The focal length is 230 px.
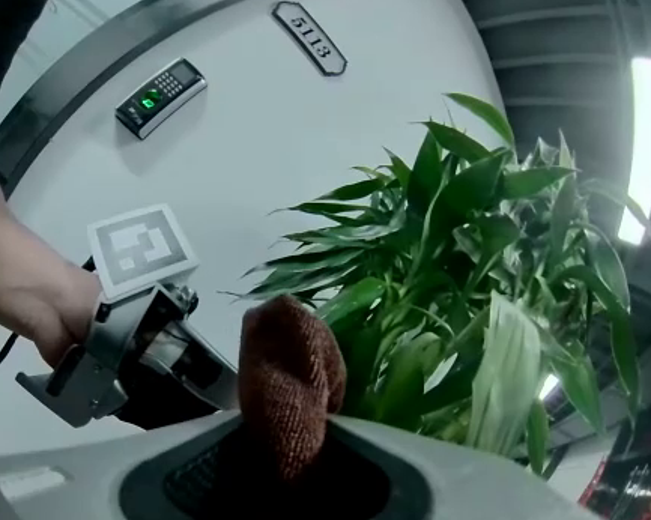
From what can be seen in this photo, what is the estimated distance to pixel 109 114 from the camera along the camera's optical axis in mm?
301

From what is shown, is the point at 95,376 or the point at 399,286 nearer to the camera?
the point at 95,376

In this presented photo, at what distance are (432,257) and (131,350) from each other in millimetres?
368

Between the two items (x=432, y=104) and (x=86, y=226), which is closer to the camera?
(x=86, y=226)

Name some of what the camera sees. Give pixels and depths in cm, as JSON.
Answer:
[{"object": "reddish-brown knitted cloth", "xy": [287, 361], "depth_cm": 8.3}]

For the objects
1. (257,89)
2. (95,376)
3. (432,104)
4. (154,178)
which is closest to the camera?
(95,376)

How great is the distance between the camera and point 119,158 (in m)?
0.332

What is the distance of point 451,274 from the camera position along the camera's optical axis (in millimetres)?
332

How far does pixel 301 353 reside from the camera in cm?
8.3

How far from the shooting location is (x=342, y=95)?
23.83 inches

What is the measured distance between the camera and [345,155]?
640 mm

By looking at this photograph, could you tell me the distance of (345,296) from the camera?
251 mm

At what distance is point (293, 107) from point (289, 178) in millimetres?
186

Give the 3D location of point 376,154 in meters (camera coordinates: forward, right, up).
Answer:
(0.707, 0.166, 0.334)

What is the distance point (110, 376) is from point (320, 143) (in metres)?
0.642

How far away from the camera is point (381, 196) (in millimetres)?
484

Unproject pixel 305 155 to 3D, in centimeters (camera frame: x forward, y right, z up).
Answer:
(57.1, -4.4, 27.0)

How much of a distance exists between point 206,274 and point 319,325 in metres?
0.463
